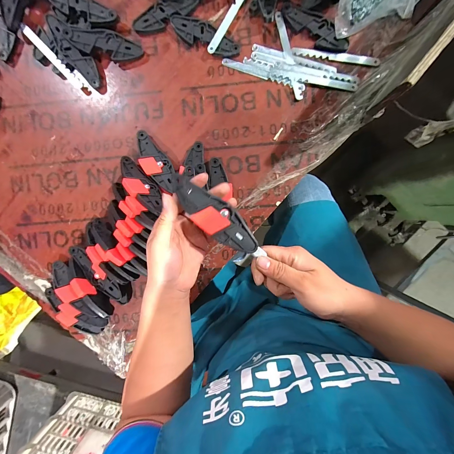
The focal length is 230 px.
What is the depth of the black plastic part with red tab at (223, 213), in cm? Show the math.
Edge pixels: (173, 187), (265, 253)
Physical size ≈ 13.6 cm
Size in pixels = √((265 - 173)² + (253 - 187)²) = 113 px
Distance from the camera = focal length · physical size / size in pixels = 230 · 13.6 / 113 = 27.7 cm
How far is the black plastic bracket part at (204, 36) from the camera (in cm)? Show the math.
Edge pixels: (170, 23), (239, 47)
Physical size ≈ 12.8 cm
Size in pixels = √((239 - 170)² + (47 - 23)²) = 73 px
Distance from the camera = focal length · physical size / size in pixels = 230 · 12.8 / 73 = 40.3 cm
